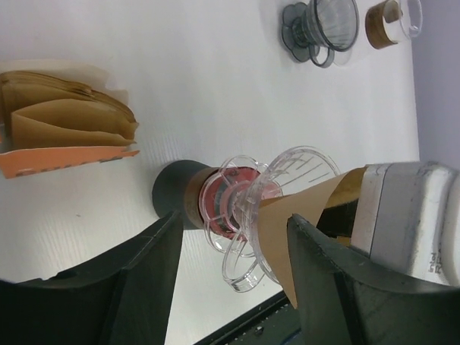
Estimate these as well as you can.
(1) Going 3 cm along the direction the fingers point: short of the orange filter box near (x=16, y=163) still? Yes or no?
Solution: yes
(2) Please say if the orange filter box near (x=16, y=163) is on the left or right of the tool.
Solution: left
